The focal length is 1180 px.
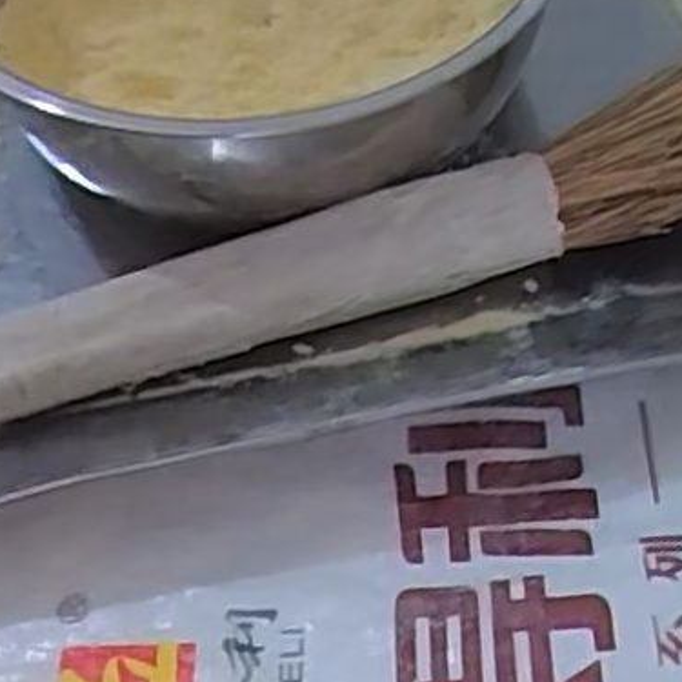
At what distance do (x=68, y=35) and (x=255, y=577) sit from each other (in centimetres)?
26.4

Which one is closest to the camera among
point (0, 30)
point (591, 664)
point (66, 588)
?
point (591, 664)

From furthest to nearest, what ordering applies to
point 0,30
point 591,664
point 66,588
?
point 0,30, point 66,588, point 591,664

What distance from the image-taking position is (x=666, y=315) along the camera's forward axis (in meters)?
0.420

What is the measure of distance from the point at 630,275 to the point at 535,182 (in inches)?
2.12

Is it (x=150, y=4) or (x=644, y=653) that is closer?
(x=644, y=653)

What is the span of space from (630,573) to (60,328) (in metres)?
0.213

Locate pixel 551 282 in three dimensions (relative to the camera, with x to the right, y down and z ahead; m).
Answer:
(0.081, -0.022, 0.449)

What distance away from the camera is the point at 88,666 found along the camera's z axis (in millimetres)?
392

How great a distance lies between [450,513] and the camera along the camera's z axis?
16.14 inches

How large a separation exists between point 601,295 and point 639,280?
1.5 centimetres

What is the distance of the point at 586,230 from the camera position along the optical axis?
0.435 metres

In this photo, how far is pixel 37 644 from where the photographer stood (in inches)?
15.71

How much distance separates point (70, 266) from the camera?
0.498 meters

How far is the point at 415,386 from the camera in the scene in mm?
398

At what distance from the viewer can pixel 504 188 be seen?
432mm

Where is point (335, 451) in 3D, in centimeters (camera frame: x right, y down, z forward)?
(-0.2, 4.0, 43.1)

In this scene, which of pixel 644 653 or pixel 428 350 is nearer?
pixel 644 653

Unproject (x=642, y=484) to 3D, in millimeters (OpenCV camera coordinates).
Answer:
(105, 50, 406)

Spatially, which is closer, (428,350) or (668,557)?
(668,557)

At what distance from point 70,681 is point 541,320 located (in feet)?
0.679

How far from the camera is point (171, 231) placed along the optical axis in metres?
0.488

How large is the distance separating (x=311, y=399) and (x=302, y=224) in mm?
70
